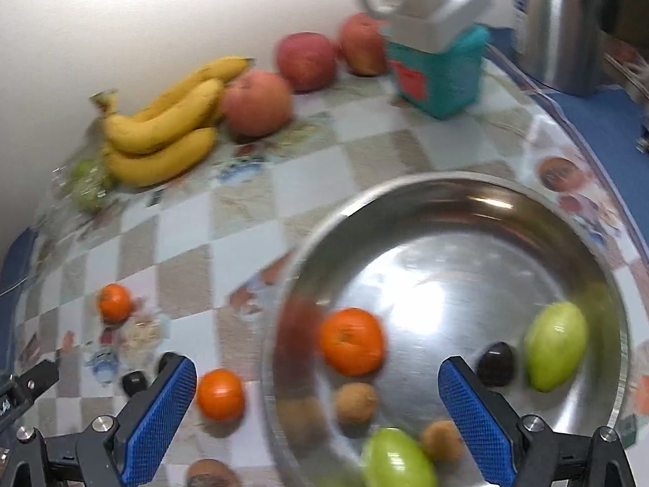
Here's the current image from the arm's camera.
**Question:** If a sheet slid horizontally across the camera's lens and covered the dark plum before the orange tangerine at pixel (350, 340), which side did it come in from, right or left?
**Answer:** right

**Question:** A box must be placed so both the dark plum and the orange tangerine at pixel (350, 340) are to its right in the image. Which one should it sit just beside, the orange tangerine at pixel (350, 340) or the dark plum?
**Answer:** the orange tangerine

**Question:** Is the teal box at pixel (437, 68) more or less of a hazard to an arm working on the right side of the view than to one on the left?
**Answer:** more

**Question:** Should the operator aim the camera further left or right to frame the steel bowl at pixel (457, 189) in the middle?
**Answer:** right

